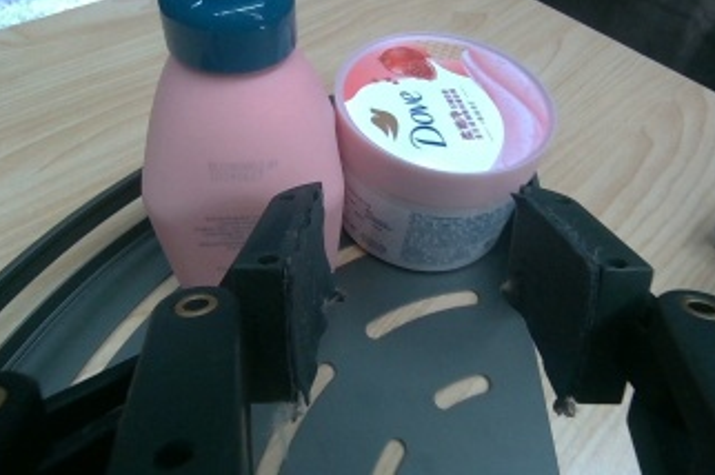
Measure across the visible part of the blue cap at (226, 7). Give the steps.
True size ≈ 3.5 cm
Opposite edges: (160, 7), (294, 7)
Size in pixels = 294 - 160 = 134 px
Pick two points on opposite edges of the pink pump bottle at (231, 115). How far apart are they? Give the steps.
True size ≈ 5.9 cm
Opposite edges: (152, 115), (334, 115)
Size in pixels = 334 - 152 = 182 px
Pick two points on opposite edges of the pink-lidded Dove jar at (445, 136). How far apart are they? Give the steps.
True size ≈ 11.3 cm
Opposite edges: (445, 36), (445, 269)
Size in pixels = 269 - 36 = 233 px
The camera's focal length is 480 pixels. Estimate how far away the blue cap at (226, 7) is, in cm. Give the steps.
Depth = focal length × true size / size in pixels = 480 × 3.5 / 134 = 12.5 cm
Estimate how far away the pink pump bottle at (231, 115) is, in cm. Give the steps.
Depth = focal length × true size / size in pixels = 480 × 5.9 / 182 = 15.6 cm
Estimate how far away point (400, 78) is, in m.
0.213
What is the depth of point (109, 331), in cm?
19.9
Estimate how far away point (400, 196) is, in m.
0.194
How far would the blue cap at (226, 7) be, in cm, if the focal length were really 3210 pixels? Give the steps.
Depth = focal length × true size / size in pixels = 3210 × 3.5 / 134 = 83.8 cm
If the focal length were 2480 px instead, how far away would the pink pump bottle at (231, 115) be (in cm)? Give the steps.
Depth = focal length × true size / size in pixels = 2480 × 5.9 / 182 = 80.4 cm
